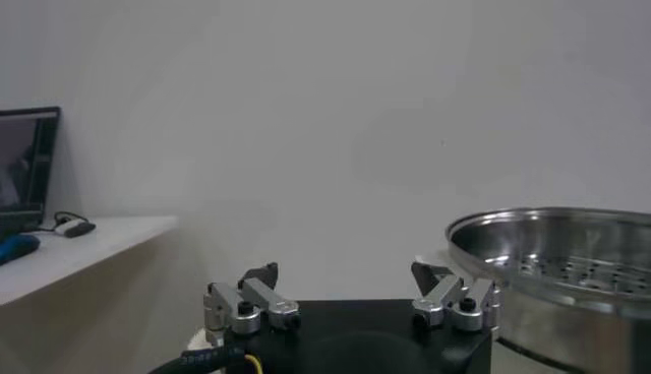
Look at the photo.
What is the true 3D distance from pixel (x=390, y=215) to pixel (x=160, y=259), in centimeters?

The Euclidean distance from pixel (x=390, y=215) to pixel (x=160, y=259) measures 48.4 centimeters.

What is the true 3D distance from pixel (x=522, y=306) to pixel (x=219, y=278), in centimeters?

The Euclidean distance from pixel (x=522, y=306) to pixel (x=219, y=278) measures 57.9 centimeters.

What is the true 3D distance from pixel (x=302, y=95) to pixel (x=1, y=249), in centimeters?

The Euclidean distance from pixel (x=302, y=95) to pixel (x=1, y=249) measures 48.4 centimeters.

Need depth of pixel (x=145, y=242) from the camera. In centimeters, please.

The distance between the lens and pixel (x=145, y=242) is 68.9 centimeters.

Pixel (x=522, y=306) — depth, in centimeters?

The estimated depth of pixel (x=522, y=306) from the camera is 28.1 centimeters.

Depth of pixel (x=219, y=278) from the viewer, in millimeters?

The z-distance from the camera to pixel (x=219, y=278) is 697 millimeters.

